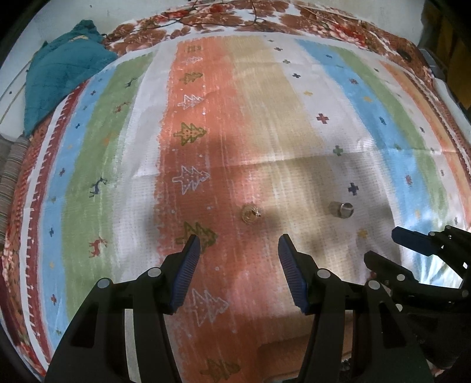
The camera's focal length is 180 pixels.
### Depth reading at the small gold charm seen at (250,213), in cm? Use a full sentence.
The camera is 18.5 cm from the small gold charm seen at (250,213).

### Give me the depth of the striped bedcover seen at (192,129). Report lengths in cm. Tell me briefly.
It's 22.2 cm away.

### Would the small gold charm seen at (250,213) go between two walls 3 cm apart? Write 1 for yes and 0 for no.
1

